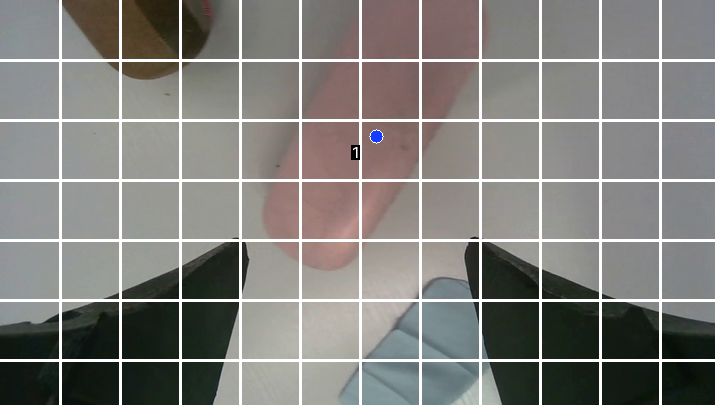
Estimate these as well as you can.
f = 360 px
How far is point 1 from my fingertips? 5.5 centimetres
